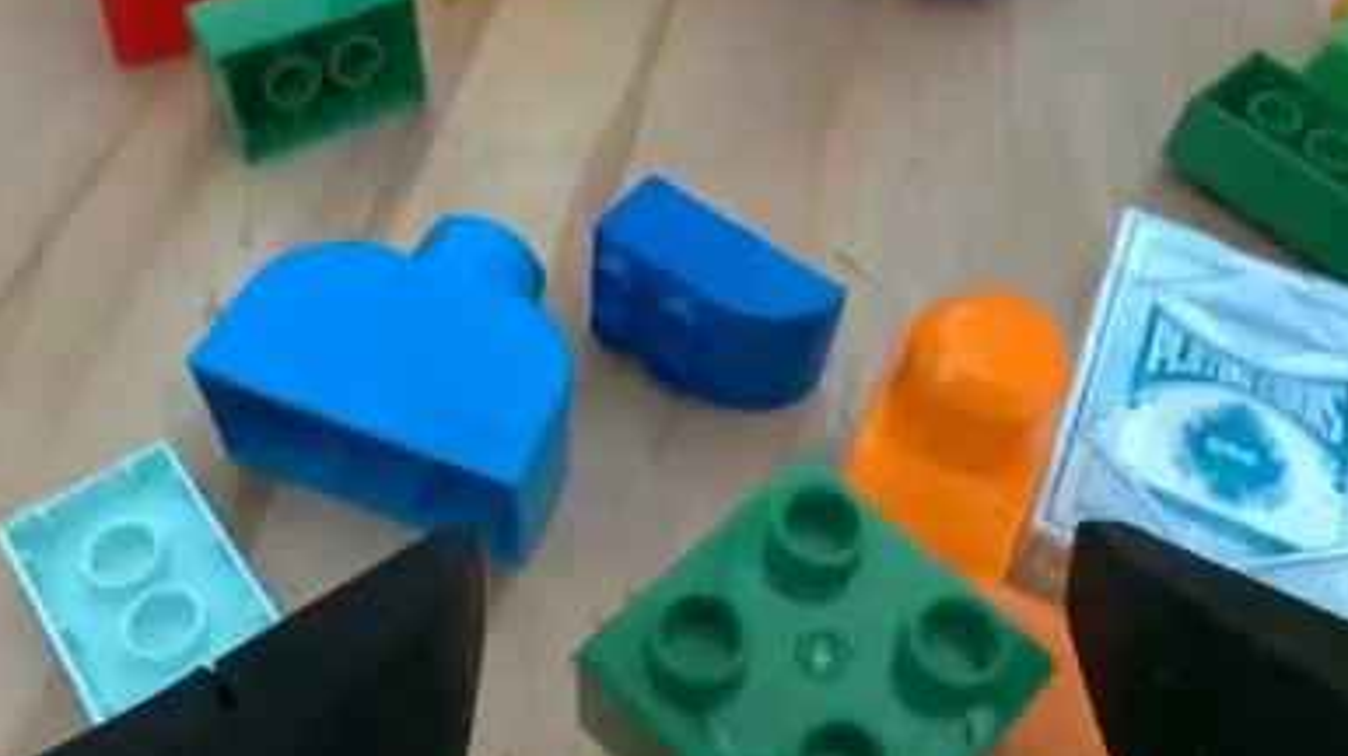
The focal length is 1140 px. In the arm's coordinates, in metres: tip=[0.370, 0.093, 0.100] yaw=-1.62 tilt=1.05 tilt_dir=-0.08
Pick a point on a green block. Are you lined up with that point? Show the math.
Green block: at (817, 663)
Where the gripper would land if lowered straight down: (772, 566)
Gap right in the picture ≈ 0.004 m
Gap up in the picture ≈ -0.011 m
Picture right, in the arm's axes = (cos(yaw), sin(yaw)) = (cos(-1.62), sin(-1.62)) = (-0.049, -0.999)
Picture up, in the arm's axes = (-sin(yaw), cos(yaw)) = (0.999, -0.049)
Move = gap right * picture right + gap up * picture up = 0.004 * (-0.049, -0.999) + (-0.011) * (0.999, -0.049) = (-0.011, -0.003) m
Goal = tip + move = (0.370, 0.093) + (-0.011, -0.003) = (0.359, 0.090) m
Length of the move = sqrt((-0.011)^2 + (-0.003)^2) = 0.011 m
Lined up (within 0.02 m)? 0.011 < 0.02, so yes
